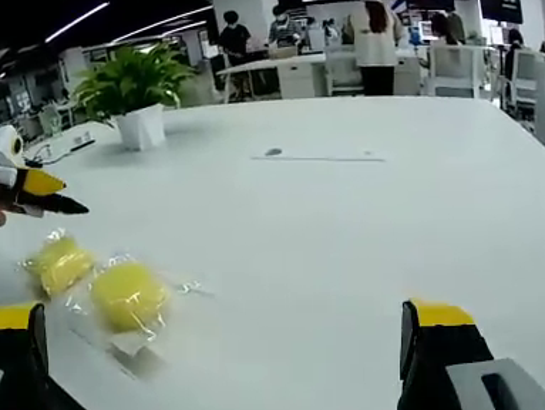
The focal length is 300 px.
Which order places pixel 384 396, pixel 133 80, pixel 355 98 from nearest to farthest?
pixel 384 396 < pixel 133 80 < pixel 355 98

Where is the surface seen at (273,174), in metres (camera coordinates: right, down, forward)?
(0.003, -0.058, 0.574)

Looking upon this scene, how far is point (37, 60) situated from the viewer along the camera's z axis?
4268 mm

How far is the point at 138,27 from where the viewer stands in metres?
4.968

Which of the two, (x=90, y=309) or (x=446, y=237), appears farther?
(x=446, y=237)

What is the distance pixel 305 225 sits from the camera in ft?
1.371

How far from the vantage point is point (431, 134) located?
644 mm

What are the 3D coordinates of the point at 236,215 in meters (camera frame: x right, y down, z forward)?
(-0.055, 0.017, 0.463)

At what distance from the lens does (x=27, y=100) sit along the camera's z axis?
4.277 m

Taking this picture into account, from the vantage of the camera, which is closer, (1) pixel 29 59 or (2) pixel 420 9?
(2) pixel 420 9

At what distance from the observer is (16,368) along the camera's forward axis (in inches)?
2.20

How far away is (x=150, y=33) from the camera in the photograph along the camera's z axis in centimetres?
503.9

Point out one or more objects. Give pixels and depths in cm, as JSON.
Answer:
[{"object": "broad white table", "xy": [364, 254], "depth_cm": 34.8}]

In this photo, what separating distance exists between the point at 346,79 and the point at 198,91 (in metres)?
3.889

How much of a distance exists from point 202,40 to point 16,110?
4186 millimetres

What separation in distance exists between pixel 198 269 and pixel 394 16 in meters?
2.790

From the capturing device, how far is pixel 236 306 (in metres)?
0.303

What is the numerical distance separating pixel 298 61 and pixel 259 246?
300.4 cm
